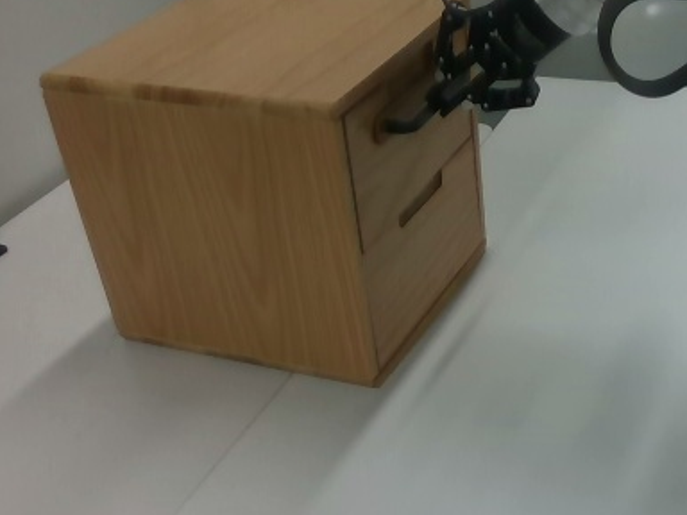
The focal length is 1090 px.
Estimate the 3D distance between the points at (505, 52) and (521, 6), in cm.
6.7
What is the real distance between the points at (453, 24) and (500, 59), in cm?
5.8
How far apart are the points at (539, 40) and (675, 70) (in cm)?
18.8
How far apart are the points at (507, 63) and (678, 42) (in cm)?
24.6
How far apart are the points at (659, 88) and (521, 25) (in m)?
0.18
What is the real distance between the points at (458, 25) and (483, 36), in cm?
2.9
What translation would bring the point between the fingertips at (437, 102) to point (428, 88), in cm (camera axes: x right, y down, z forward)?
-0.9, -1.1, -1.7
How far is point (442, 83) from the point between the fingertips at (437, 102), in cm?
3.4
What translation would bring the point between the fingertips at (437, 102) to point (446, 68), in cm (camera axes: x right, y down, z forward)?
1.1, -2.5, -4.3
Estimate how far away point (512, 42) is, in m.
1.06
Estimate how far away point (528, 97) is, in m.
1.12
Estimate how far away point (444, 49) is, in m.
1.11
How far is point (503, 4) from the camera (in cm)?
105.4
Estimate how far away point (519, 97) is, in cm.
112.8
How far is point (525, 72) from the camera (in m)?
1.11
